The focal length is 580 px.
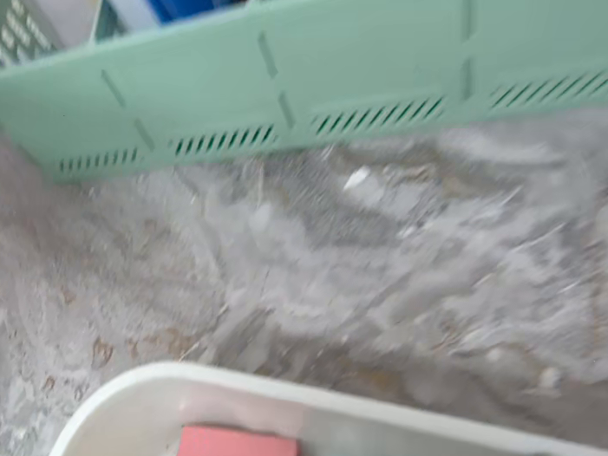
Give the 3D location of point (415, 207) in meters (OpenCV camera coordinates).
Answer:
(0.048, -0.008, 0.286)

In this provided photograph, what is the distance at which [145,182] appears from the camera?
1.085ft

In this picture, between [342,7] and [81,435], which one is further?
[342,7]

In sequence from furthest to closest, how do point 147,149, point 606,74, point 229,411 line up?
point 147,149 → point 606,74 → point 229,411

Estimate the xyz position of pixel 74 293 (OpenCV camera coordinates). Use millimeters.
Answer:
(-130, 34, 307)

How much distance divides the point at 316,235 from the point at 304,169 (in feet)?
0.123

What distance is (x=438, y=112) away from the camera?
0.300m

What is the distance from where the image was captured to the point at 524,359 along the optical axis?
0.246 metres

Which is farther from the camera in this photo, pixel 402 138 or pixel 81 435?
pixel 402 138

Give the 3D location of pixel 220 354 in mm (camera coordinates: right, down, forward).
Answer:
(-41, 56, 272)

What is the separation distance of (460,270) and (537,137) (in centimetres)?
6.8

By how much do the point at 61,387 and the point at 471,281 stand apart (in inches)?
7.99

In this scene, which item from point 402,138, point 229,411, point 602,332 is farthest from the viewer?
point 402,138

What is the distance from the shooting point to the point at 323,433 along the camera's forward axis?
21.3 cm

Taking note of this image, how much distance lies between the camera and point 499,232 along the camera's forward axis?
272mm

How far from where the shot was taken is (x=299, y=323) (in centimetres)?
27.1

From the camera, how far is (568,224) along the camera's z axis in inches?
10.54

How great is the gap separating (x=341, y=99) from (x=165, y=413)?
6.41 inches

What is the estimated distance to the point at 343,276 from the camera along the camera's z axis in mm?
277

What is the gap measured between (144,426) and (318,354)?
0.083 meters

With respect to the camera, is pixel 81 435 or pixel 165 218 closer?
pixel 81 435

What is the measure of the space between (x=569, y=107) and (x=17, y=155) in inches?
12.47

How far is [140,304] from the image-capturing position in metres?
0.294
